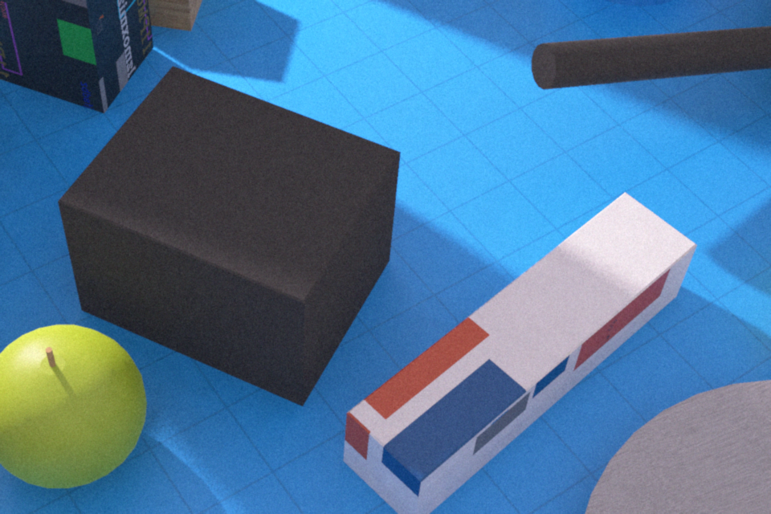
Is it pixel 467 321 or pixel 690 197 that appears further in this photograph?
pixel 690 197

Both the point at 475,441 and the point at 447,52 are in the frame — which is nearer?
the point at 475,441

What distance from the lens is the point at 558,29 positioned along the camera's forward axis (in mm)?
713

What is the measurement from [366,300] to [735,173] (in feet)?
0.691

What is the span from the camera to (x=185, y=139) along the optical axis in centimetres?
53.8

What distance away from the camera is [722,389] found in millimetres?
542

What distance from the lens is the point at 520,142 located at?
2.153ft

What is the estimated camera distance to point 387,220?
0.567 meters

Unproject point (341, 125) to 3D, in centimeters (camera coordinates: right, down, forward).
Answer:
(-2.3, -6.8, 65.6)

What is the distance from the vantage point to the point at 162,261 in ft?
1.679

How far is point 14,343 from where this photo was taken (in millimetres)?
498

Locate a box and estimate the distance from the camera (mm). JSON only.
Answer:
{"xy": [232, 231], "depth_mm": 508}

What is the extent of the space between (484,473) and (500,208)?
0.490 ft

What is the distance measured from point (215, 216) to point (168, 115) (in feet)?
0.202

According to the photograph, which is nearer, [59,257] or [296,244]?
[296,244]

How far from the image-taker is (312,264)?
0.500 m

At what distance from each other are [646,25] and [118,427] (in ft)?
1.300

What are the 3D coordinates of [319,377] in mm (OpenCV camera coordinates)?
(-29, 53, 556)
